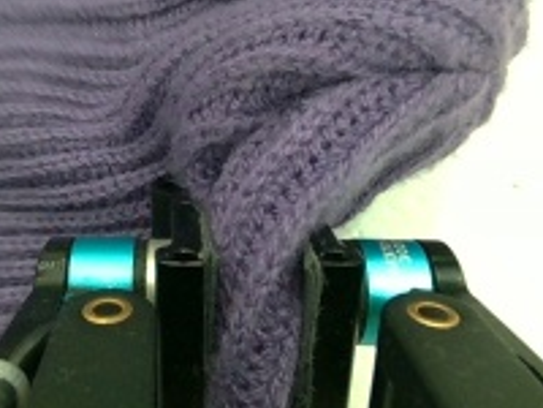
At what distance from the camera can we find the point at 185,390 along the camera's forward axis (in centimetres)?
8.4

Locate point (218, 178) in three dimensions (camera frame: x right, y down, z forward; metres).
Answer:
(-0.009, -0.004, 0.095)

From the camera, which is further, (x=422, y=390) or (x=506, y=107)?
(x=506, y=107)

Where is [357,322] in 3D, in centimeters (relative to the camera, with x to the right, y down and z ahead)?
(1.1, 1.6, 8.6)

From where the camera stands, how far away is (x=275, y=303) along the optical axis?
3.51 inches

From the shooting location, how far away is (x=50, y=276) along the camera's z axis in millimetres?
79

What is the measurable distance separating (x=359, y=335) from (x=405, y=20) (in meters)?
0.05

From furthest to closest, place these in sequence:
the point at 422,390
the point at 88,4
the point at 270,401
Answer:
1. the point at 88,4
2. the point at 270,401
3. the point at 422,390

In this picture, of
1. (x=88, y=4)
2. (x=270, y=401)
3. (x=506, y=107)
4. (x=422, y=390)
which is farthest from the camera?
(x=506, y=107)

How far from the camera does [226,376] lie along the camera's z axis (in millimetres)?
88

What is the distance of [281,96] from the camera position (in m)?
0.10

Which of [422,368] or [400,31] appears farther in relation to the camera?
[400,31]

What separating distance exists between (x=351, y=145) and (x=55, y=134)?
0.05 m

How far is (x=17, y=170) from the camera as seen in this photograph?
0.10 metres

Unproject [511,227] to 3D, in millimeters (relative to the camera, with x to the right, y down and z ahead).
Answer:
(52, 5, 141)

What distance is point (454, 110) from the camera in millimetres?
102

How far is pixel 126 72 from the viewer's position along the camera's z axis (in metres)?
0.10

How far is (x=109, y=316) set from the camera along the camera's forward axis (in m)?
0.07

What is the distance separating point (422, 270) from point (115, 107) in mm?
57

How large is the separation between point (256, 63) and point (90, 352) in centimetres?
5.3

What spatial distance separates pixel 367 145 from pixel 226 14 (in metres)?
0.04

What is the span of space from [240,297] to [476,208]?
7.3 cm

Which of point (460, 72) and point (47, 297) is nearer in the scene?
point (47, 297)
